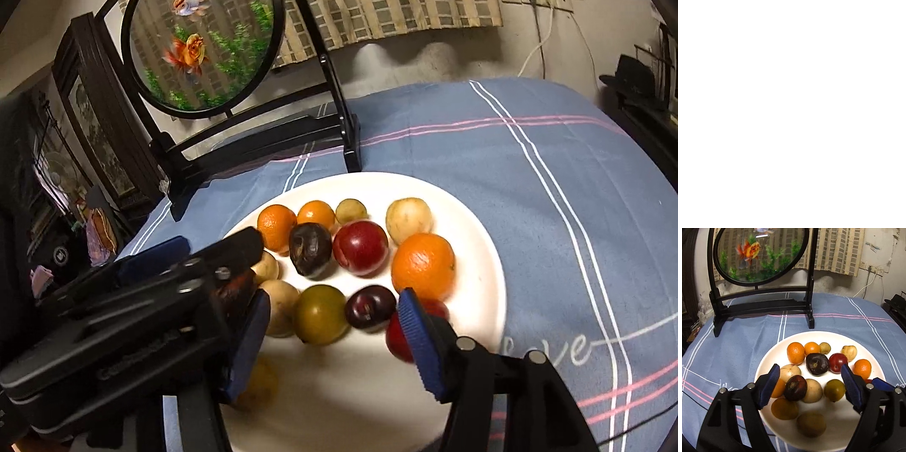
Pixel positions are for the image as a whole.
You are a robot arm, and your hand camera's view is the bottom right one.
distance camera to the brown fruit at (795,388) - 13.6cm.
the dark purple fruit at (817,364) - width - 4.3cm.
the round fish tank at (758,254) distance from lens - 20.2cm.
3D dist the red plum at (837,363) to the blue striped cloth at (732,352) - 25.2cm.
